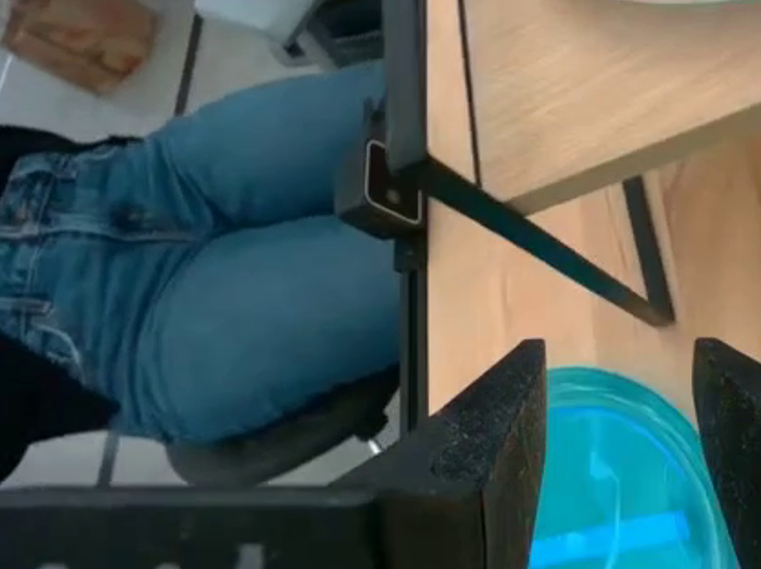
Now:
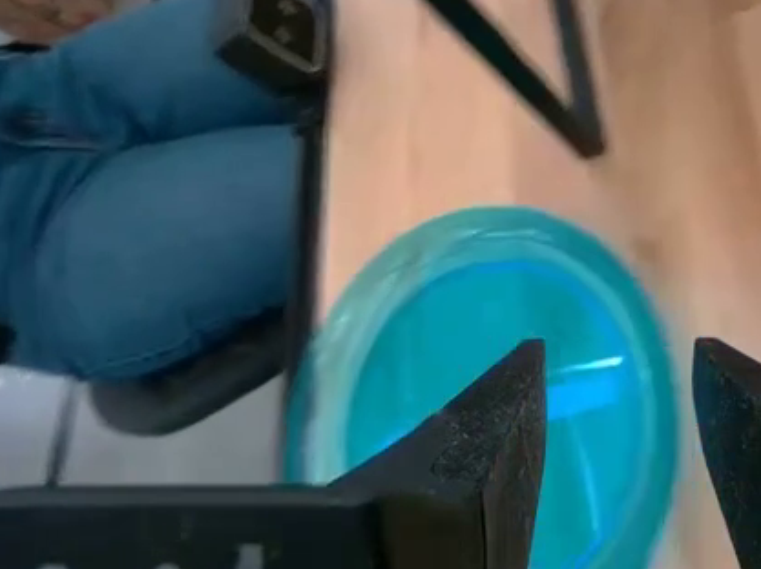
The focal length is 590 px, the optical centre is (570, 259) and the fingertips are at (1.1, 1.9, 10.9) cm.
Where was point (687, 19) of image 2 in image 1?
[738, 209]
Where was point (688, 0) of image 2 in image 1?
[738, 194]
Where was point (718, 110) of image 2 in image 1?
out of view
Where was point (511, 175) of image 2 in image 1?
[593, 335]
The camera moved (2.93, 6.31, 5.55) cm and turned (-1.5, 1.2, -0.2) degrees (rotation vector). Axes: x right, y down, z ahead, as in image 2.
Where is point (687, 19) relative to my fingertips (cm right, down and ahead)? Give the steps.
In image 1: (738, 209)
Lens distortion: small
Without the rotation = (738, 209) rotated by (1.5, -1.2, 0.2) degrees = (725, 194)
Disparity in y = 194 - 19 = 175 px
Pixels from centre = 194 - 259 = -65 px
Depth = (focal length × move down - pixels from centre × move ahead) / disparity = (590 × 6.31 - (-65) × 5.55) / 175 = (3722.9 - (-360.75)) / 175 = 4083.65 / 175 = 23.3 cm
Right of the camera = (x - centre x) × depth / focal length = (687 - 570) × 23.3 / 590 = 4.6 cm
Down from the camera = (y - centre y) × depth / focal length = (19 - 259) × 23.3 / 590 = -9.5 cm
From the fingertips = (right, down, depth) - fingertips = (4.6, -9.5, 23.3) - (1.1, 1.9, 10.9) = (3.5, -11.4, 12.4) cm
Between the fingers? no
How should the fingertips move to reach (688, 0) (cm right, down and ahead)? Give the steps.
In image 1: (738, 194)
Lens distortion: small
Without the rotation = (738, 194) rotated by (1.5, -1.2, 0.2) degrees = (725, 179)
Disparity in y = 179 - 0 = 179 px
Pixels from centre = 179 - 259 = -80 px
Depth = (focal length × move down - pixels from centre × move ahead) / disparity = (590 × 6.31 - (-80) × 5.55) / 179 = (3722.9 - (-444)) / 179 = 4166.9 / 179 = 23.3 cm
Right of the camera = (x - centre x) × depth / focal length = (688 - 570) × 23.3 / 590 = 4.7 cm
Down from the camera = (y - centre y) × depth / focal length = (0 - 259) × 23.3 / 590 = -10.2 cm
From the fingertips = (right, down, depth) - fingertips = (4.7, -10.2, 23.3) - (1.1, 1.9, 10.9) = (3.6, -12.1, 12.4) cm
Between the fingers? no
